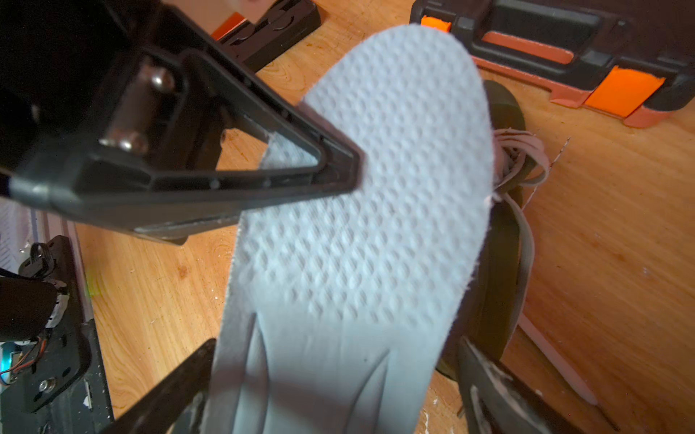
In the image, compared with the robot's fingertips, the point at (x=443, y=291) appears higher.
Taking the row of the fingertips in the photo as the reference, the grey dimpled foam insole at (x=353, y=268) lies above it.
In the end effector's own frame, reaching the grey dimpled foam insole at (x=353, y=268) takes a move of 0.4 centimetres right, 3.4 centimetres up and 0.4 centimetres forward.
